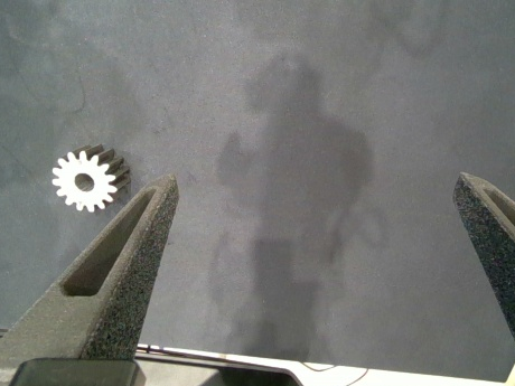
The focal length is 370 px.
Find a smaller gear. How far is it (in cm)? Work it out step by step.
Position in the image: (92, 172)
Edge pixels: (66, 197), (114, 153)
Apparent size = sqrt((114 - 66)**2 + (197 - 153)**2) = 65 px
Actual size ~ 5.1 cm
Depth = focal length * actual size / apparent size = 370 * 5.1 / 65 = 29.0 cm
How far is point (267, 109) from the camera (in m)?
0.297
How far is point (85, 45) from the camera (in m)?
0.279
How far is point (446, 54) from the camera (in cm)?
28.4
